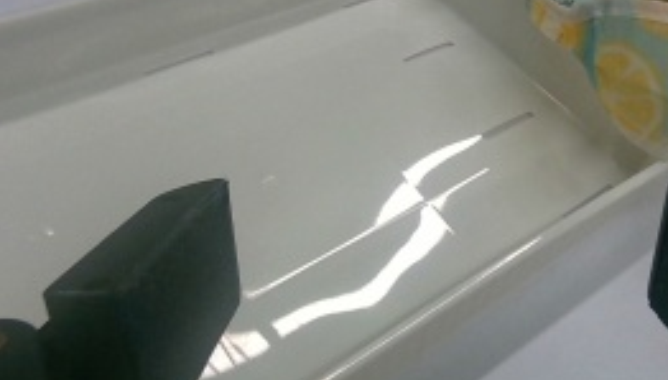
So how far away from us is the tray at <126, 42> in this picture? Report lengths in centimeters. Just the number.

27.6

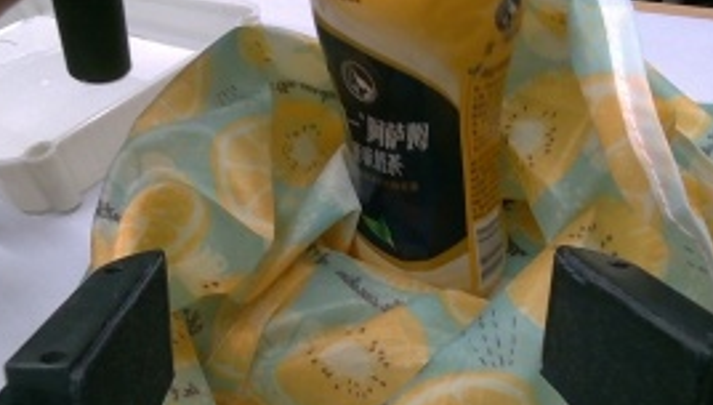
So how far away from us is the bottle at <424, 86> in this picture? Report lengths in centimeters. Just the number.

16.3

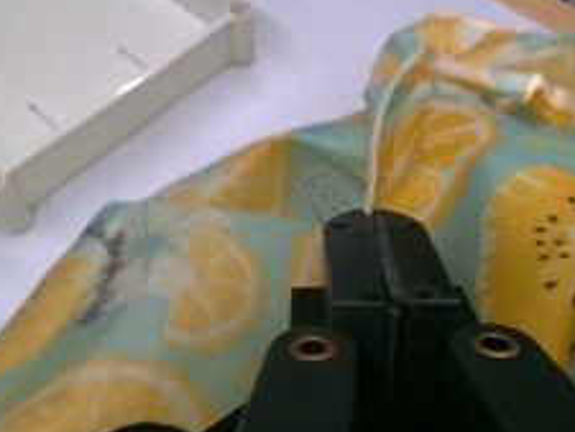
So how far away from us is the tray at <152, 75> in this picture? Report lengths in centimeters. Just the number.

29.0

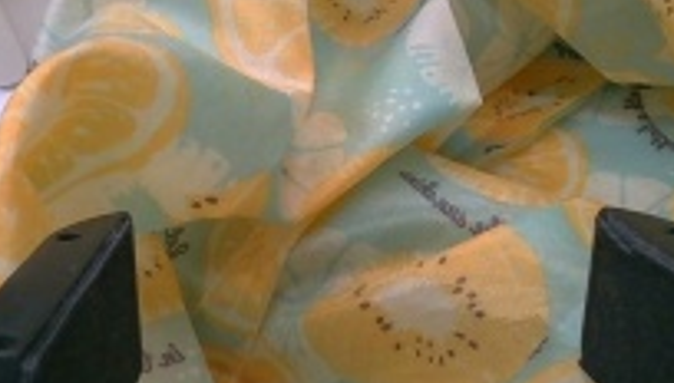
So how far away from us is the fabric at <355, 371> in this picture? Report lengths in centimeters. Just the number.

14.8

